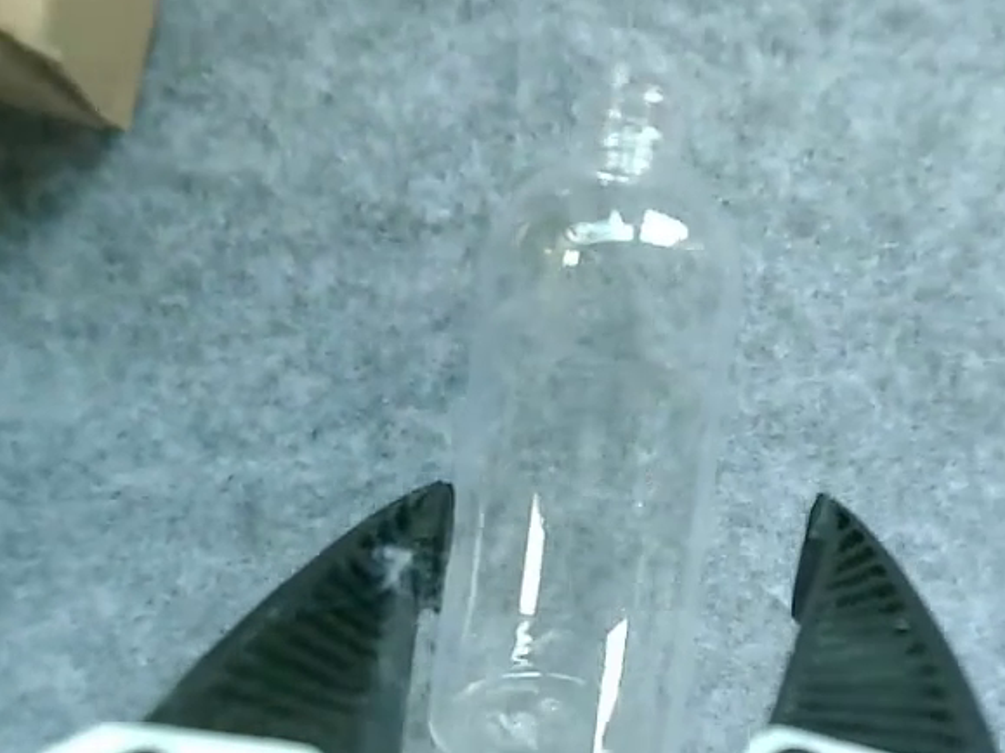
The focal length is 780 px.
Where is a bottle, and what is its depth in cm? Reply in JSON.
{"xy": [608, 295], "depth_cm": 14.8}
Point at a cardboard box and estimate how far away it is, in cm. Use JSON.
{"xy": [56, 18], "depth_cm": 9.2}
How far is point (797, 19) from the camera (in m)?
0.153
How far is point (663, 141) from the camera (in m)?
0.148
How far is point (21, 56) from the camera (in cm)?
9.4
